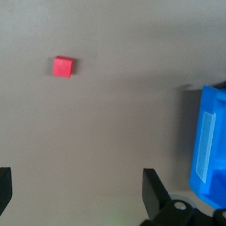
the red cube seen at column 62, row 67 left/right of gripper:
left
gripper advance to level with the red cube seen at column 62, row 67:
0.27 m
